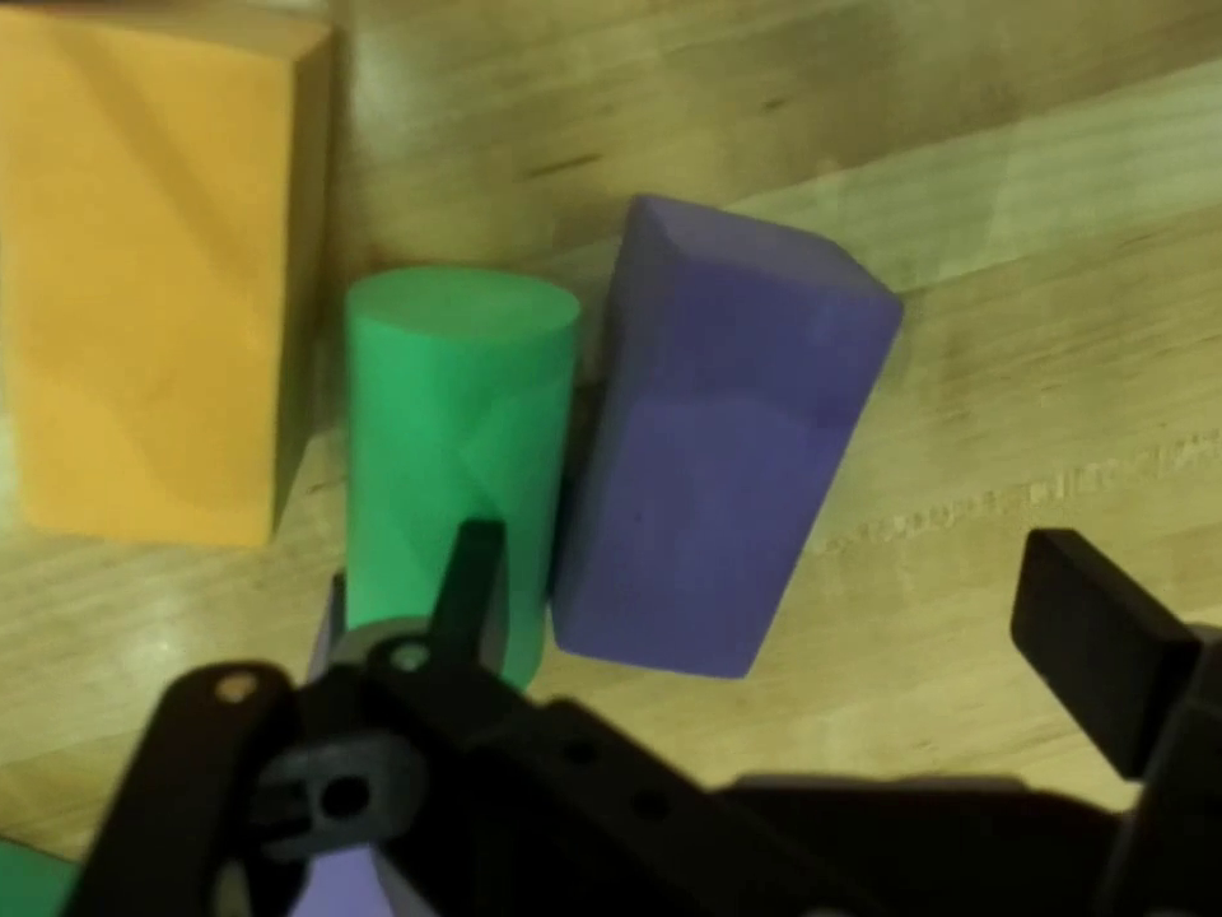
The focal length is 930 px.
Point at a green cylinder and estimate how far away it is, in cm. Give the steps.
Position in the image: (453, 420)
Edges: (348, 459), (558, 485)
Span in the image = sqrt((558 - 348)**2 + (485 - 459)**2) = 212 px
Actual span ~ 3.4 cm
Depth = focal length * actual span / span in the image = 930 * 3.4 / 212 = 14.9 cm
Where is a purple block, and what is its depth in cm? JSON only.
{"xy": [721, 447], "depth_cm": 14.2}
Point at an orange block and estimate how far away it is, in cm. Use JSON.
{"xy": [141, 280], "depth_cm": 12.6}
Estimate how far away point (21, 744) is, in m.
0.21
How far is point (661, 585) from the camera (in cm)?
15.4
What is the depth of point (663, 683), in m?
0.22
